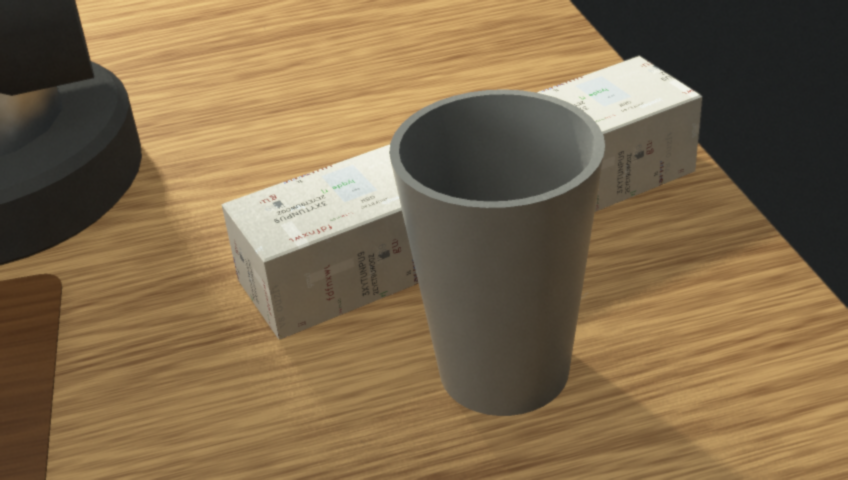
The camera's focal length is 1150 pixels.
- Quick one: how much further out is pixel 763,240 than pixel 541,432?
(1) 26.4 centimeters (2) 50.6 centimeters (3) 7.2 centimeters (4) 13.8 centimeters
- (3) 7.2 centimeters
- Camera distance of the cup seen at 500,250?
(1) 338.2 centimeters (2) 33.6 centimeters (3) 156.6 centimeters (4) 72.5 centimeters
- (2) 33.6 centimeters
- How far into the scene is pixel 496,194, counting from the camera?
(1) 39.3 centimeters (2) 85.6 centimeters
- (1) 39.3 centimeters
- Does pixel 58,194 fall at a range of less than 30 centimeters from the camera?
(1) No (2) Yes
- (1) No
